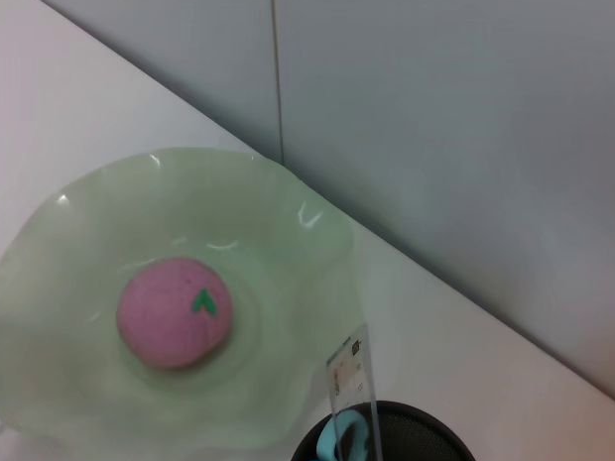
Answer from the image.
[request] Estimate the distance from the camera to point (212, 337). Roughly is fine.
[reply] ~353 millimeters.
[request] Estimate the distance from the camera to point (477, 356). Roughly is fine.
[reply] ~384 millimeters.
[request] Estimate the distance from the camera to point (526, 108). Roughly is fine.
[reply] ~295 millimeters.
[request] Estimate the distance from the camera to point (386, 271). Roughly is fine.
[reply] ~421 millimeters.
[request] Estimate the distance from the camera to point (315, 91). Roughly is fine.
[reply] ~406 millimeters.
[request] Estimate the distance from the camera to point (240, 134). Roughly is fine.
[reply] ~514 millimeters.
